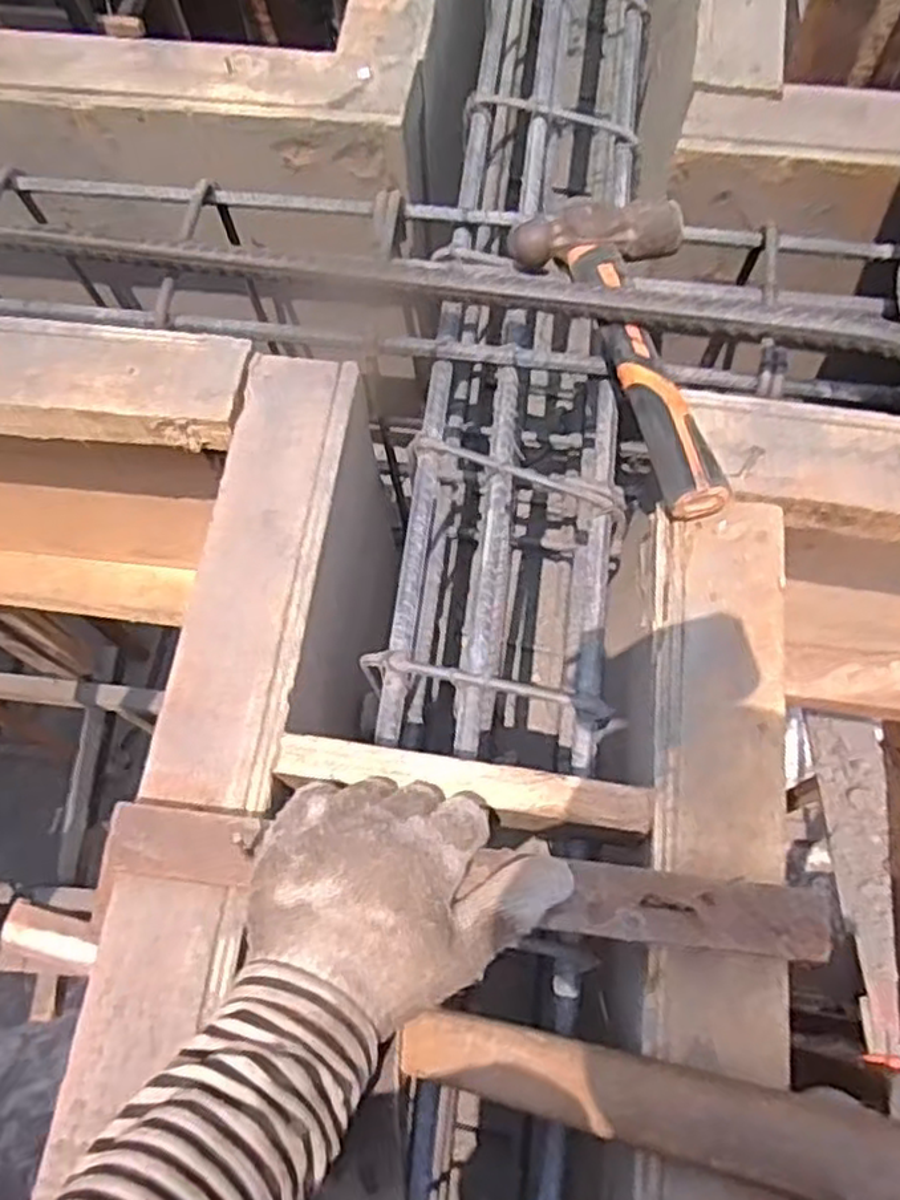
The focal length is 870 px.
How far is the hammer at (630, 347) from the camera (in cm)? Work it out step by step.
Edges: (542, 213), (724, 508)
Real size across the view ≈ 22.0 cm
Size in pixels = √((724 - 542)² + (508 - 213)²) = 347 px
Depth = focal length × real size / size in pixels = 870 × 22.0 / 347 = 55.2 cm
